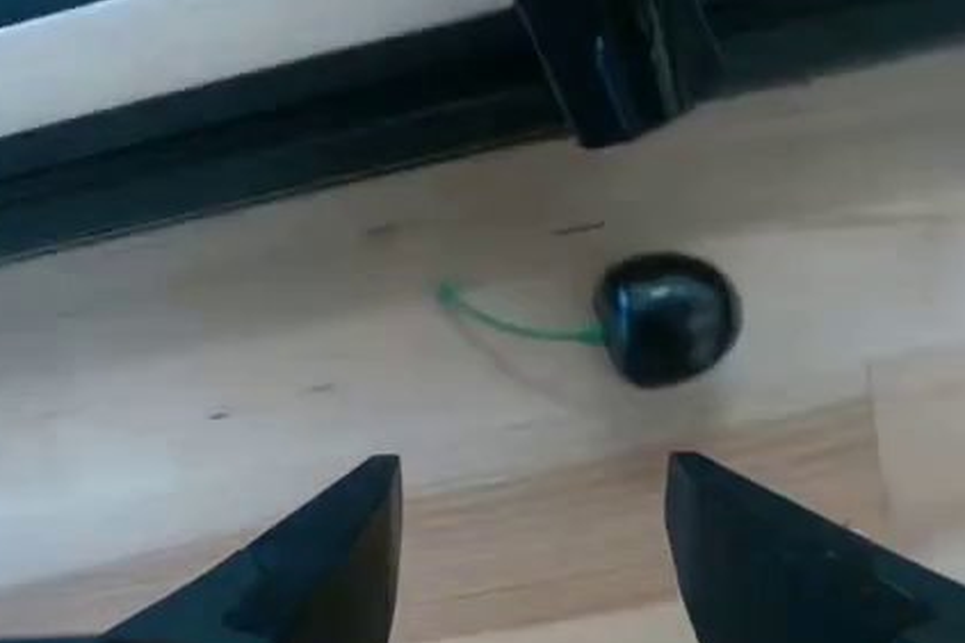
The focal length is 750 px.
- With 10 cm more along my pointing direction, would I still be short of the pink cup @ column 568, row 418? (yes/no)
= pink cup not visible
